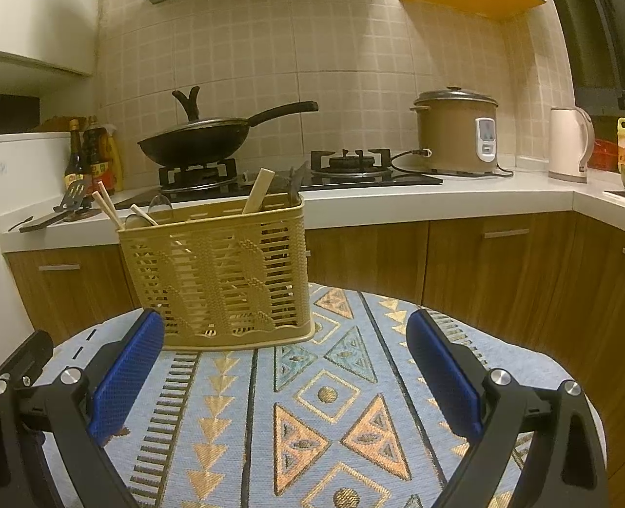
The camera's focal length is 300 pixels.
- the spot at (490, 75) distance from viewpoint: 95.6 cm
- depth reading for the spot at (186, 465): 16.9 cm
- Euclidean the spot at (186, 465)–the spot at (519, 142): 148.7 cm
